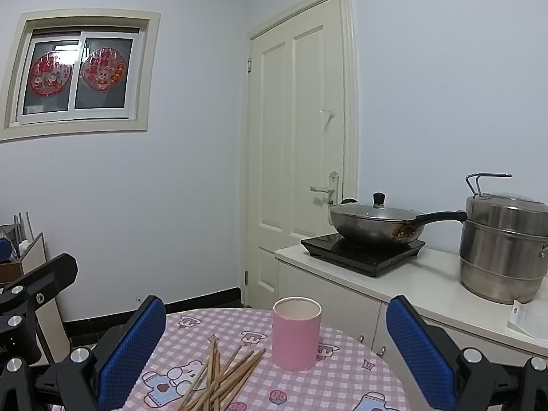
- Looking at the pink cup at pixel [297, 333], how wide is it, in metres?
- Approx. 0.077 m
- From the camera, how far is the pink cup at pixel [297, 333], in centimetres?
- Approx. 39.9 cm
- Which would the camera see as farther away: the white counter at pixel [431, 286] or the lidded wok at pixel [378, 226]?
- The lidded wok
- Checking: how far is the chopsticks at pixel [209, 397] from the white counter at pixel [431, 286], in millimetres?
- Approx. 556 mm
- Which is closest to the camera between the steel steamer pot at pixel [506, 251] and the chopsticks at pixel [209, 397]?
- The chopsticks
